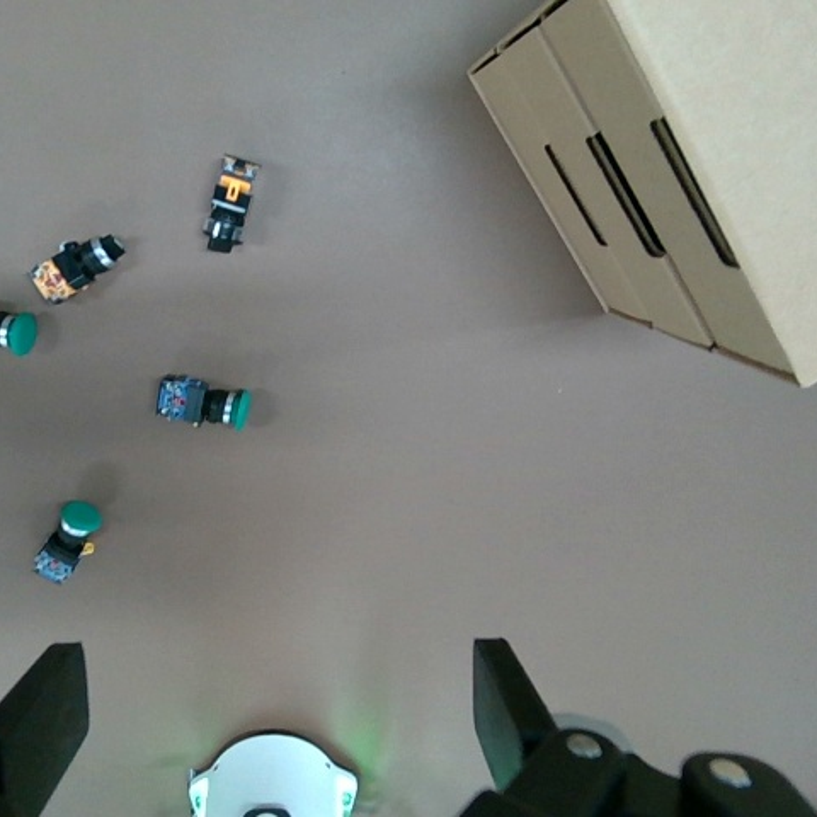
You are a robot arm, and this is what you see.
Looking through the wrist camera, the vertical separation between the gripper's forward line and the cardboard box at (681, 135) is 17.4 centimeters up.
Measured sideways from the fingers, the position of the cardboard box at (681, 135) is 18.4 centimeters right.
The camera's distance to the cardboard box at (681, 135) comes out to 31.3 centimeters.
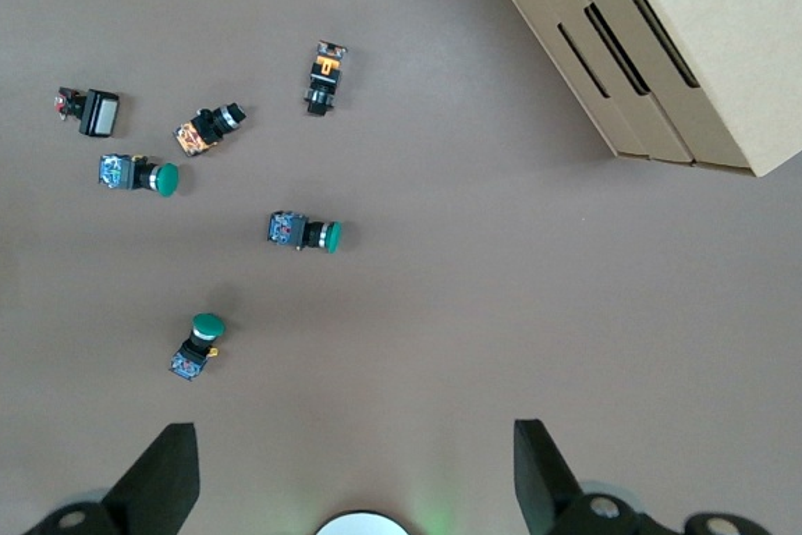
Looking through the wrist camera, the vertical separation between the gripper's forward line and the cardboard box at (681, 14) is 18.2 centimeters up.
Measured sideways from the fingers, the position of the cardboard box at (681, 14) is 20.6 centimeters right.
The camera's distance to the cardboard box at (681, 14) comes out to 35.5 centimeters.
